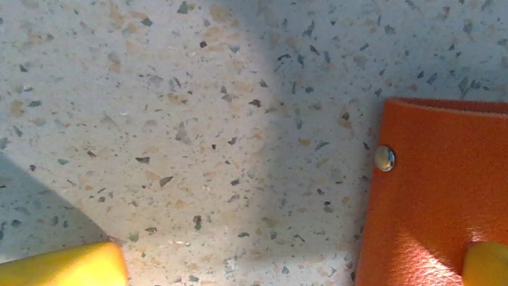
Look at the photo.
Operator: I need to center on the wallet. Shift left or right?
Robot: right
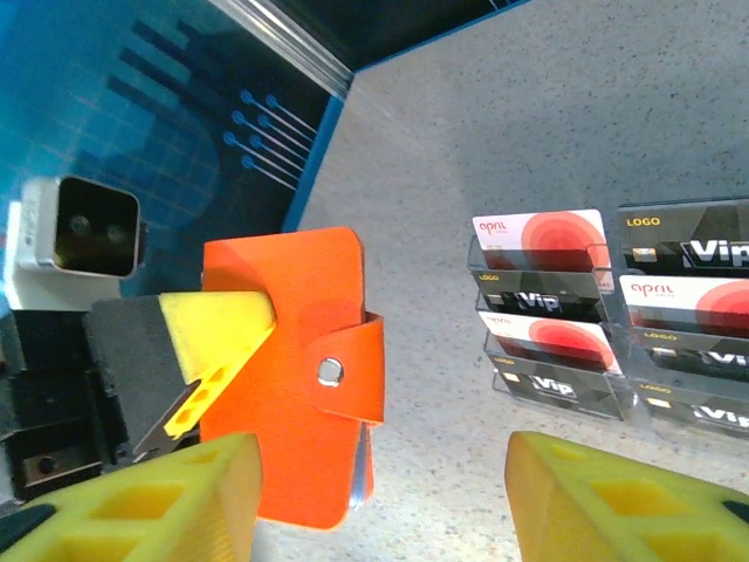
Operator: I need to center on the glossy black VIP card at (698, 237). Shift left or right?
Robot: right
